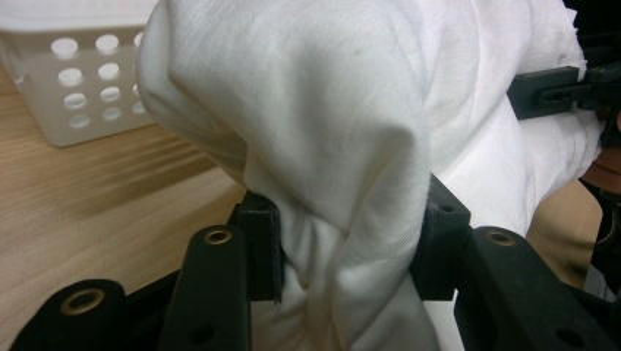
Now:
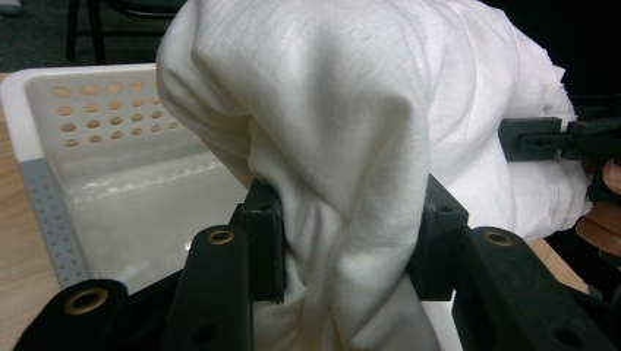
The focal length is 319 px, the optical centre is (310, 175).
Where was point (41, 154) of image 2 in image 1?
out of view
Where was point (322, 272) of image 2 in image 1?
moved
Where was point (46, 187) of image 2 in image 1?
out of view
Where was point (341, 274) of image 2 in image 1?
moved
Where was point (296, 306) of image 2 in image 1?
moved
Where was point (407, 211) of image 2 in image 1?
moved
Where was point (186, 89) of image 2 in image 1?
moved
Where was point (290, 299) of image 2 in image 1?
moved
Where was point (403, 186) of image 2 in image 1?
moved
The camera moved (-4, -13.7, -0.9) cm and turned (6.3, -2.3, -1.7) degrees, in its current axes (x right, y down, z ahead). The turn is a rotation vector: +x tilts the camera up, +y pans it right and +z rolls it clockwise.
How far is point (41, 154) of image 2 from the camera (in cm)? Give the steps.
Match in image 1: out of view, so can't triangulate
Estimated depth ≈ 15.9 cm
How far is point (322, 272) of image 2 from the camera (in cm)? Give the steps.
Match in image 1: it moved, so can't triangulate
Estimated depth ≈ 8.2 cm
